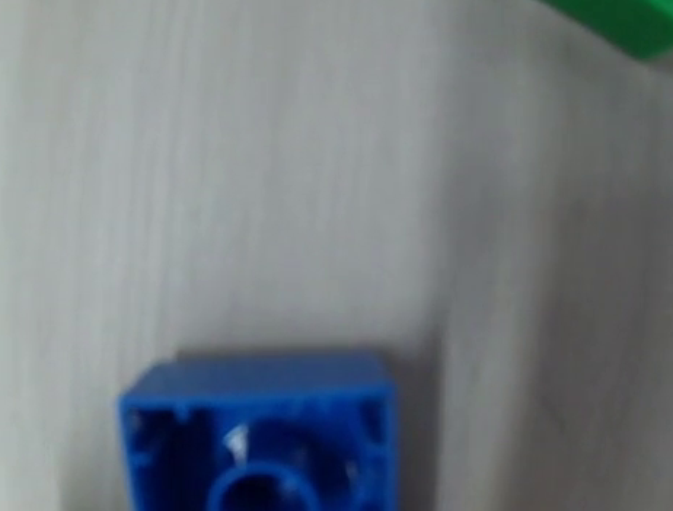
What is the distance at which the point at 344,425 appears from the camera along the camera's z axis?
0.074 m

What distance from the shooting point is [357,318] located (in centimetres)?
8.7

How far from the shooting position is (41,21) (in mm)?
80

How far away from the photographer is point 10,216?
8.2cm

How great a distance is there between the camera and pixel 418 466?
0.089 m

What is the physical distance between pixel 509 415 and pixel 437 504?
0.059 feet

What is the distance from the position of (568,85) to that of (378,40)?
0.030 meters

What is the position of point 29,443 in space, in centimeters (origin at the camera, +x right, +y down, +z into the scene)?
(-4.9, 2.9, 8.5)

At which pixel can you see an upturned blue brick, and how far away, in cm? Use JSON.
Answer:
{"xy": [265, 505], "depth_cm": 7.4}

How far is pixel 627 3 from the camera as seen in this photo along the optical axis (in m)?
0.072

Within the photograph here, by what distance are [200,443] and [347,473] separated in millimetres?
20

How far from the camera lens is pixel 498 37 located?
85mm

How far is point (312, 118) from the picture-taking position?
0.276ft

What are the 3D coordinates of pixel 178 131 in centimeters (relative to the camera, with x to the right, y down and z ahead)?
(-2.2, -1.8, 8.3)

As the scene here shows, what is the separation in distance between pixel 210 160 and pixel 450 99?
35 millimetres
